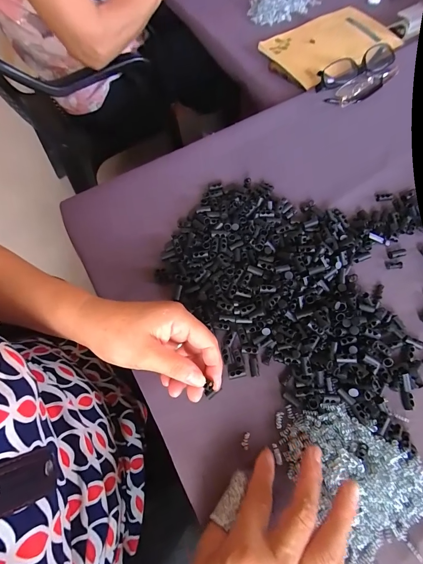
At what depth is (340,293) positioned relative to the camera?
1.048 ft

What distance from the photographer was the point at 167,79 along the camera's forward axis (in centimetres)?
63.2

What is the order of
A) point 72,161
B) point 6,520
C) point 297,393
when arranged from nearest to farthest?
point 6,520 → point 297,393 → point 72,161

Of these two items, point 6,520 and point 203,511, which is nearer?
point 6,520

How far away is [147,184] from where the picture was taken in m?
0.39

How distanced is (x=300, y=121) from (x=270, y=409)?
39.9cm

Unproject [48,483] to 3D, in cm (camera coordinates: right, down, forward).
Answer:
(-11.2, 13.9, 20.1)

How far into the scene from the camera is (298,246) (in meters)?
0.34

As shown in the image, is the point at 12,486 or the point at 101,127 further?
the point at 101,127

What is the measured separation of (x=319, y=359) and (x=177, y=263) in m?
0.18

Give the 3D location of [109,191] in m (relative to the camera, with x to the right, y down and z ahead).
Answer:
(-0.135, -0.120, 0.392)

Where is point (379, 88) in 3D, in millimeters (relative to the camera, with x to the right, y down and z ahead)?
(259, -298, 452)

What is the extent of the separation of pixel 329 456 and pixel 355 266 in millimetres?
204

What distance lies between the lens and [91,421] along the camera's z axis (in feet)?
0.96

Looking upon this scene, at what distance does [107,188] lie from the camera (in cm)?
39.5

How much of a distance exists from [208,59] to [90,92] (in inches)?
10.03

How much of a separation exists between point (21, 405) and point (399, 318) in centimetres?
36.0

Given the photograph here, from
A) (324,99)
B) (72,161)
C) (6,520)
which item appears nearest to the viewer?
(6,520)

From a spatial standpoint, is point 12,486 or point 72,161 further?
point 72,161

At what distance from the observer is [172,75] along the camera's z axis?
0.62 metres

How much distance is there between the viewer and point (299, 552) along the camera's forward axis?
202mm

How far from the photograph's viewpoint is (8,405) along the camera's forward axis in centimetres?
19.3

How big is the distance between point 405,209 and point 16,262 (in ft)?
1.46
